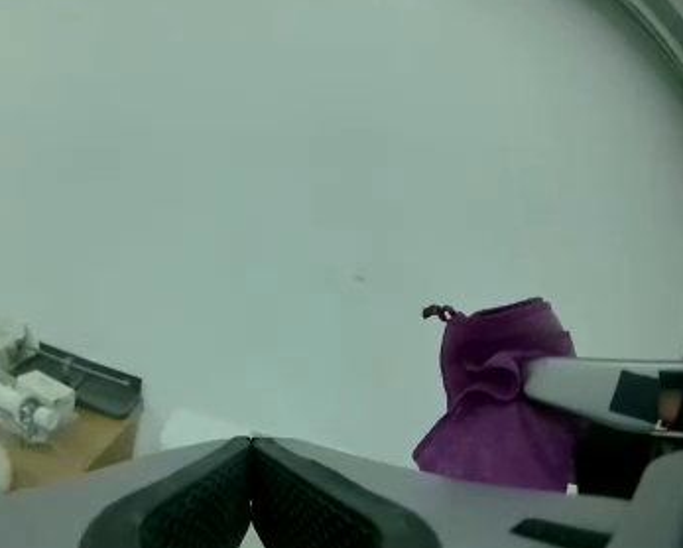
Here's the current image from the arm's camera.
The distance between the camera and the cloth near (500, 389) comes out to 17.3 cm.
The camera sees pixel (317, 245) at a depth of 64.3 cm.
The camera sees pixel (38, 320) at a depth of 46.4 cm.
The distance between the camera and pixel (463, 373) comes out to 18.2 cm.
Pixel (247, 79) has a depth from the camera of 60.6 cm.
